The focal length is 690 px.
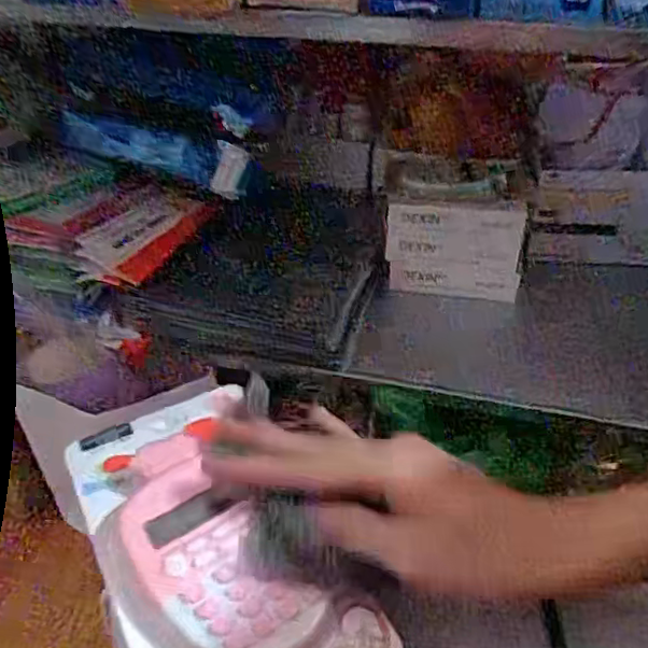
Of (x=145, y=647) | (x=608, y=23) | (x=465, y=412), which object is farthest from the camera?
(x=465, y=412)

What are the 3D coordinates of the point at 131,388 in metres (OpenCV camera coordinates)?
(-0.207, 0.069, 0.738)

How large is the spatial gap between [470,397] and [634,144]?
358 mm

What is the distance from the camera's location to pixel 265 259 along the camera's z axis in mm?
794

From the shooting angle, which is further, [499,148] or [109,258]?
[499,148]

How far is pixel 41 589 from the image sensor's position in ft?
2.50

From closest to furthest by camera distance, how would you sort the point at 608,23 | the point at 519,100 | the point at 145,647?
the point at 145,647 < the point at 608,23 < the point at 519,100

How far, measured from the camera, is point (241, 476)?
0.29 meters

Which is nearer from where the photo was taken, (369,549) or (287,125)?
(369,549)

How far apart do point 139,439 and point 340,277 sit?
48.3cm

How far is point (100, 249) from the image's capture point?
2.233 feet

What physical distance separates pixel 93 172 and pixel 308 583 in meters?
0.59

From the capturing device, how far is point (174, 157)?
0.79 meters

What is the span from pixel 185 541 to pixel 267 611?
45 mm

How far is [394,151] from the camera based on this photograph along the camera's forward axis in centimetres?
83.1

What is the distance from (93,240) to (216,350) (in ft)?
0.56

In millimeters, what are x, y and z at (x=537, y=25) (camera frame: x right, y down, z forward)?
(142, -199, 455)

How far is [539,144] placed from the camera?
0.79 metres

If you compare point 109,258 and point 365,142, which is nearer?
point 109,258

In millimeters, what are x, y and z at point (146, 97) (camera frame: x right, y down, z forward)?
(-193, -246, 745)

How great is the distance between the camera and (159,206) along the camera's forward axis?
765 mm

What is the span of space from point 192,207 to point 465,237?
0.31 meters

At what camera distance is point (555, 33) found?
0.47 m
